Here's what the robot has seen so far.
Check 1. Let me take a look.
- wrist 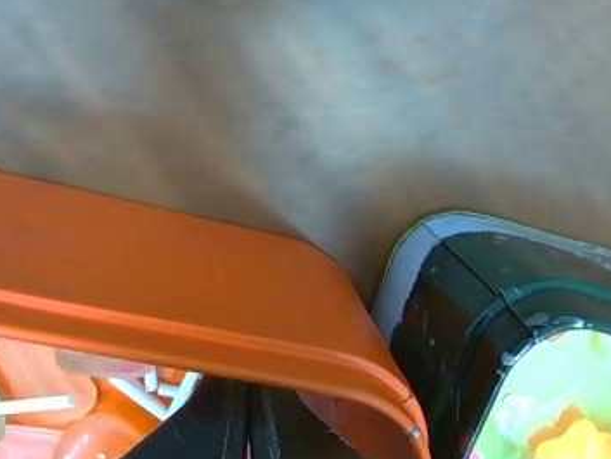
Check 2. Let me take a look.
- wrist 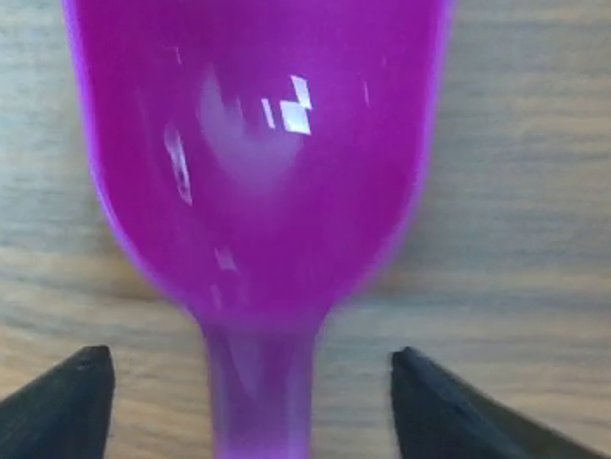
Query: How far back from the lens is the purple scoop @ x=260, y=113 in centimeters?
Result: 14.9 centimetres.
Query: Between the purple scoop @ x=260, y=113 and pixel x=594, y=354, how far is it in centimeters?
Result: 11.5 centimetres.
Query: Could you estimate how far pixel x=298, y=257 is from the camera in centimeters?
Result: 16.4 centimetres.
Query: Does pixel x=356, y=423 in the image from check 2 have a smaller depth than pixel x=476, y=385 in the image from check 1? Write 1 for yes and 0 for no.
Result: 0
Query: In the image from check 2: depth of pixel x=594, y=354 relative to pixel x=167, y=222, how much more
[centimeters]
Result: 3.3 centimetres.
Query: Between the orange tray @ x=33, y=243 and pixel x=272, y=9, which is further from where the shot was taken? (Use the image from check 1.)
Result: Pixel x=272, y=9.
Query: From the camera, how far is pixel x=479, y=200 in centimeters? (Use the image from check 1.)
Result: 15.7 centimetres.
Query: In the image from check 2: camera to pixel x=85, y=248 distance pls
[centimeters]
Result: 16.7 centimetres.
